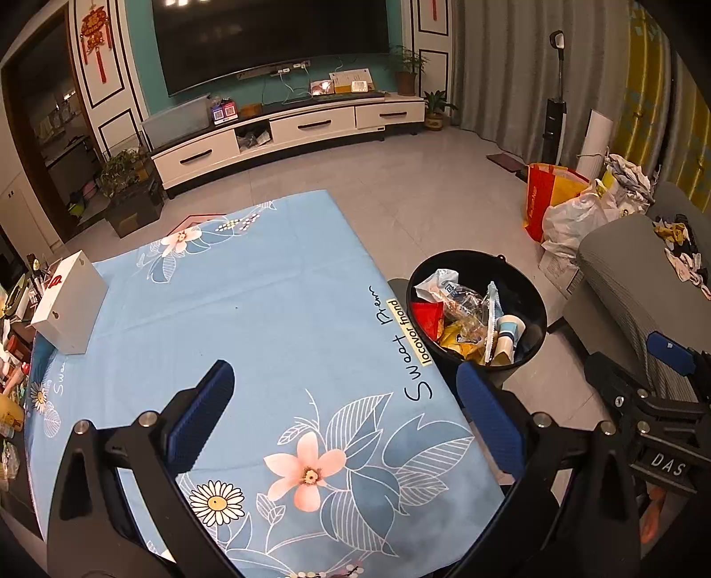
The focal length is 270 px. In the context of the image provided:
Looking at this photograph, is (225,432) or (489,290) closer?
(225,432)

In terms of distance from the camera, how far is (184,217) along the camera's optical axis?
142.4 cm

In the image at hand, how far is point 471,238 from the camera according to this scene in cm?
109.3

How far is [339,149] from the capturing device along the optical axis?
71.26 inches

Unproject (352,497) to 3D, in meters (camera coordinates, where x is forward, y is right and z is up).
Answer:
(0.220, 0.008, -0.219)

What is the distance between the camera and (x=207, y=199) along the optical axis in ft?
5.00

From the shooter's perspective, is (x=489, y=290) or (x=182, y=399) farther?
(x=489, y=290)

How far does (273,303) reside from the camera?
15.54 inches

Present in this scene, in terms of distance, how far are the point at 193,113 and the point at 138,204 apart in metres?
0.69

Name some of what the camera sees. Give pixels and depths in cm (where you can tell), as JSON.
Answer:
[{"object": "blue floral tablecloth", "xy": [248, 311], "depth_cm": 38.9}, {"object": "white box", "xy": [66, 307]}]

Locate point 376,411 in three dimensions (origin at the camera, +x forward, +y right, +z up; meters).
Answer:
(0.284, 0.036, -0.142)

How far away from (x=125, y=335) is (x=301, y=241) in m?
0.38

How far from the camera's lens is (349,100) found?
159.3cm

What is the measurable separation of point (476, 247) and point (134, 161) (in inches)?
86.78

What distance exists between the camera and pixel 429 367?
1.021ft

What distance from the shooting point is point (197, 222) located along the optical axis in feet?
4.46

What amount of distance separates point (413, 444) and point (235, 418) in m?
0.21
